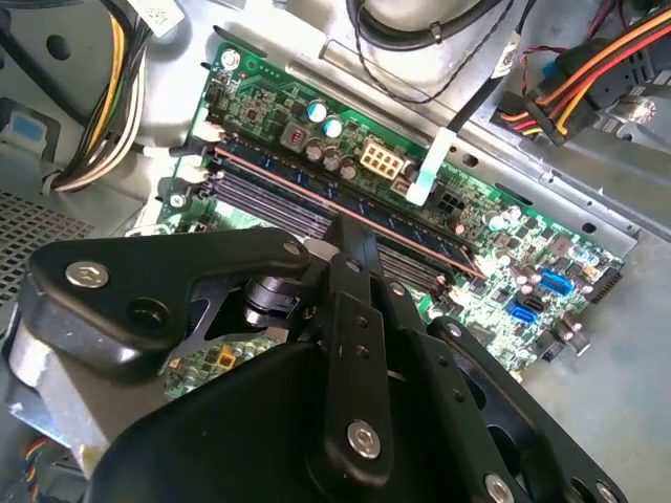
Query: Give me the depth of the spot at (246, 88).
Result: 185 mm
Query: camera to the spot at (146, 134) distance pls
Result: 199 mm
Query: How far away does the spot at (619, 144) sit from the point where this was shot?
Result: 148 mm
Query: distance camera the spot at (392, 190)
Result: 207 mm
Query: So is the spot at (351, 361) further from the camera than 200 mm, would you say? (Y/N)
Result: N
Query: Give the depth of the spot at (327, 58) relative to the camera.
Result: 191 mm
Query: Tell me how far into the scene the spot at (90, 400) sits, measured from the camera.
Result: 61 mm
